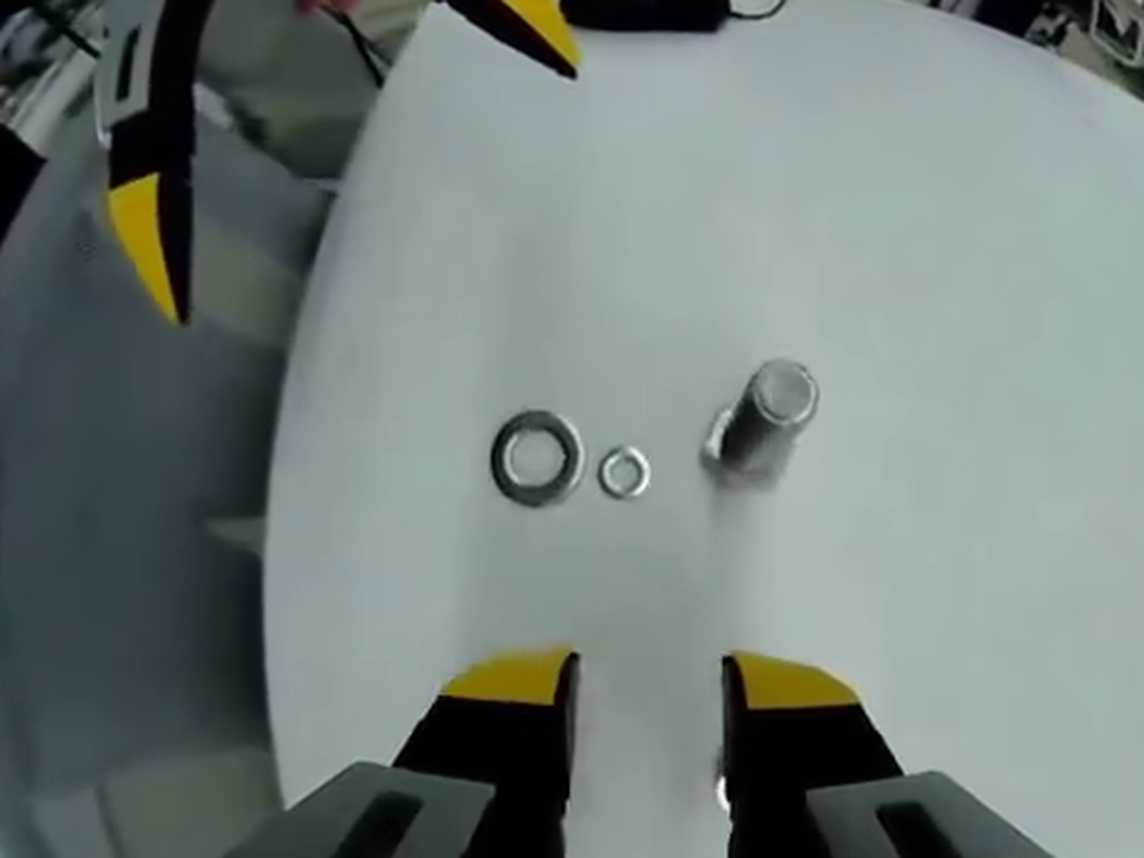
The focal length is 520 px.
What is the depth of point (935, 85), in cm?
24.9
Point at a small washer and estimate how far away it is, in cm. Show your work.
Pixel: (536, 420)
Edges: (537, 410), (537, 506)
Span in pixels = 506 - 410 = 96 px
Real span ≈ 3.7 cm
Depth = focal length × real span / span in pixels = 520 × 3.7 / 96 = 20.0 cm
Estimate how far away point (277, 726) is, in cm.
17.0
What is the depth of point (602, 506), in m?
0.190
